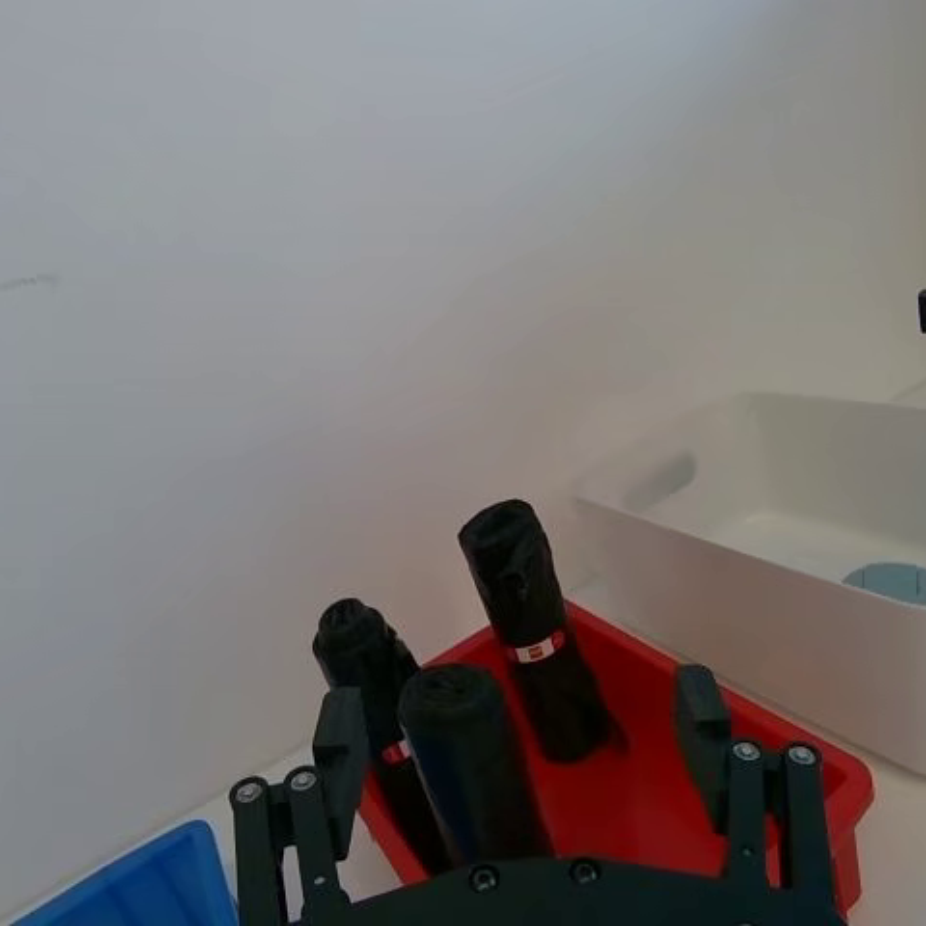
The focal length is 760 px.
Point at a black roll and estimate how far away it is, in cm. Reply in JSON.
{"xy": [504, 541], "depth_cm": 39.4}
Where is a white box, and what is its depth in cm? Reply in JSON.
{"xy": [730, 521], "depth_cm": 63.2}
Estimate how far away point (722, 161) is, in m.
0.637
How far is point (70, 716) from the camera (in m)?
0.457
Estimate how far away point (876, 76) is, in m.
0.714
